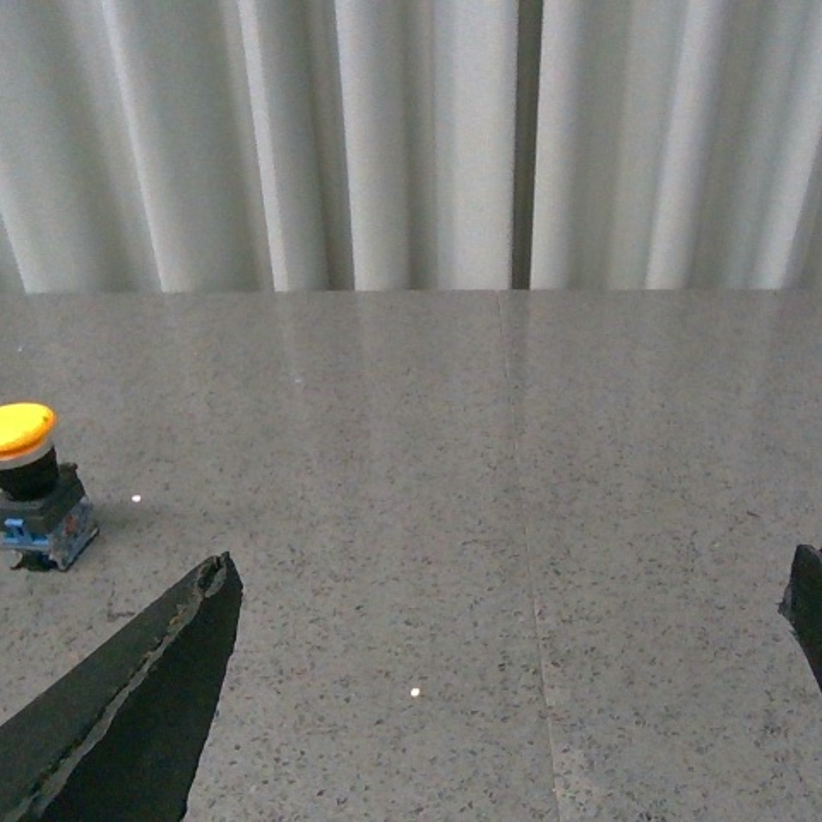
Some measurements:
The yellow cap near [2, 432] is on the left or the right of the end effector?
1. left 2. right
1
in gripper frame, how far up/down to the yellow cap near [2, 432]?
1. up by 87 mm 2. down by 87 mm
2
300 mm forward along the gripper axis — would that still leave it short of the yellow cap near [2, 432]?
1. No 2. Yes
1
